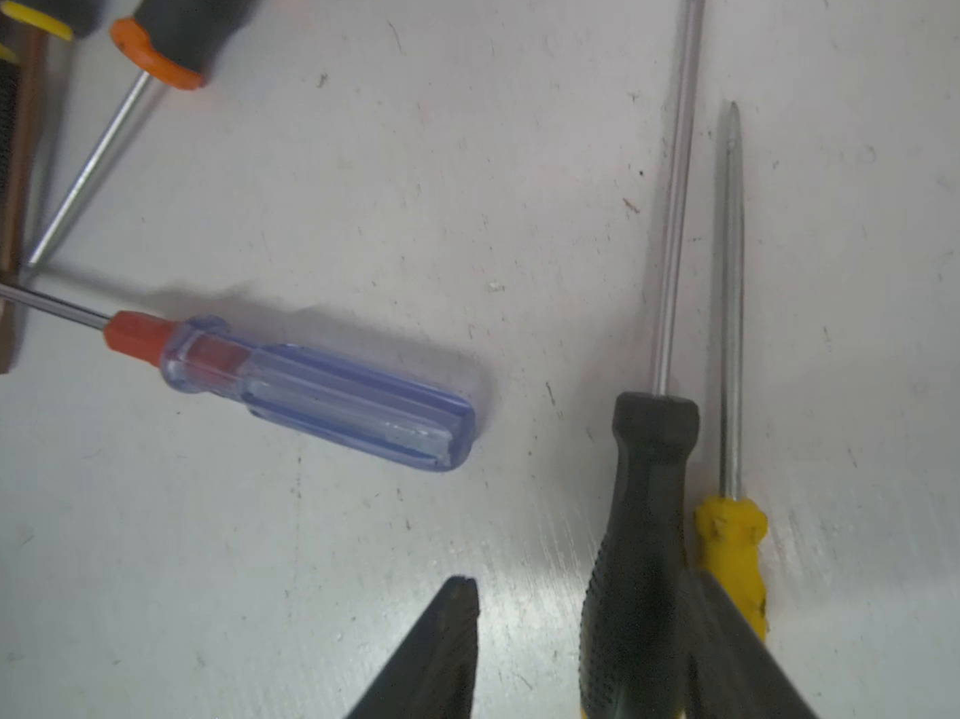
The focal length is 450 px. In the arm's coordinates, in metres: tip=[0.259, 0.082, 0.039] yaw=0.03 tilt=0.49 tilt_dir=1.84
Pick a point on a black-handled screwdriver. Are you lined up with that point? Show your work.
Black-handled screwdriver: at (636, 539)
Spot straight below the gripper: (562, 533)
Offset right in the picture ≈ 0.018 m
Offset up in the picture ≈ 0.008 m
Picture right, in the arm's axes = (cos(yaw), sin(yaw)) = (cos(0.03), sin(0.03)) = (1.000, 0.030)
Picture up, in the arm's axes = (-sin(yaw), cos(yaw)) = (-0.030, 1.000)
Move = offset right × picture right + offset up × picture up = 0.018 × (1.000, 0.030) + 0.008 × (-0.030, 1.000) = (0.018, 0.009) m
Target = tip + move = (0.259, 0.082) + (0.018, 0.009) = (0.277, 0.091) m
Distance to move = √(0.018² + 0.009²) = 0.02012 m
Lined up (within 0.02 m)? 0.02012 ≥ 0.02, so no
